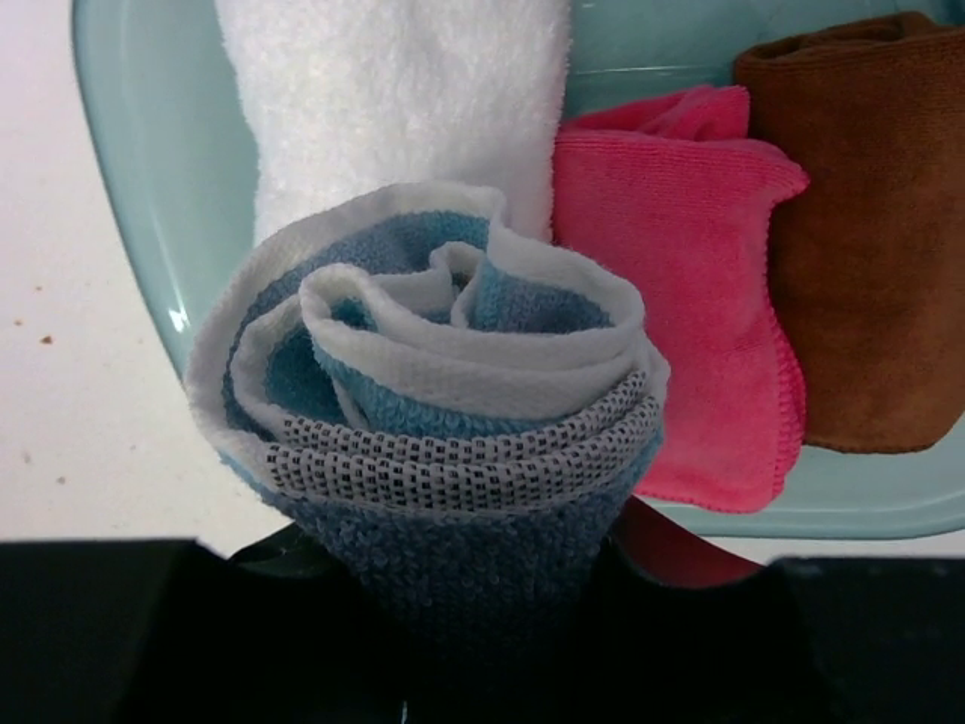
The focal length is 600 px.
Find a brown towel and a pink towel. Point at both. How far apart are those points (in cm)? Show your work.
Brown towel: pixel (860, 227), depth ~ 19.2 cm
Pink towel: pixel (686, 302), depth ~ 20.0 cm
Offset in the image plane ~ 6.0 cm
Depth offset = 20.0 - 19.2 = 0.8 cm
Straight-line distance = sqrt(offset in the image plane**2 + depth offset**2) = sqrt(6.0**2 + 0.8**2) = 6.1 cm
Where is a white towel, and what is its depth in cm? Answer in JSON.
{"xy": [400, 91], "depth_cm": 16.9}
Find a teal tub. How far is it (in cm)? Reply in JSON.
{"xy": [121, 181], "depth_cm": 21.5}
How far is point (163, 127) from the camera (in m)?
0.216
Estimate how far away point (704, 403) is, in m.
0.215
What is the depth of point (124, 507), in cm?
40.2
